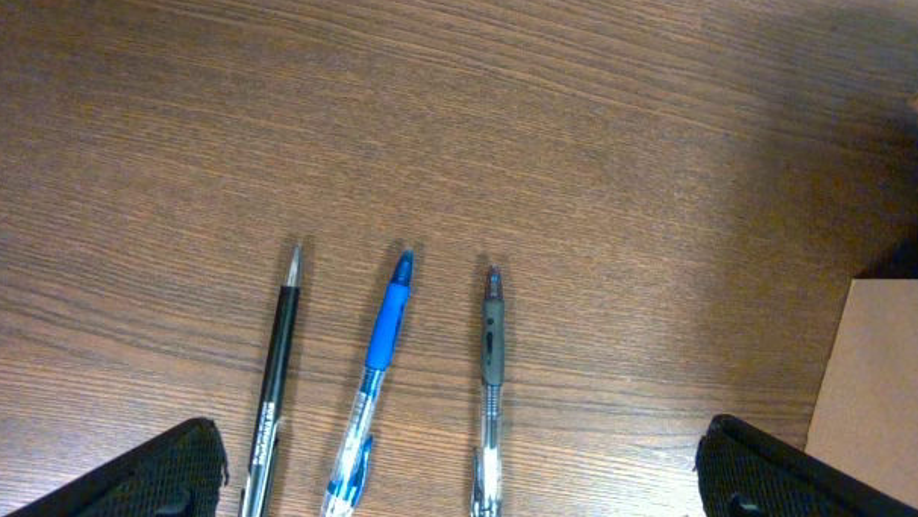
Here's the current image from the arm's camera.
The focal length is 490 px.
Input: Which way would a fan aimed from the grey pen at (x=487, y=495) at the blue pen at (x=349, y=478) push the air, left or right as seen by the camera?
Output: left
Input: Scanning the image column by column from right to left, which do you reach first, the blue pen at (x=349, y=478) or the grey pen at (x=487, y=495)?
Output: the grey pen
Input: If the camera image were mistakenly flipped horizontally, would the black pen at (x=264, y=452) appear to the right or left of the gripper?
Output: right
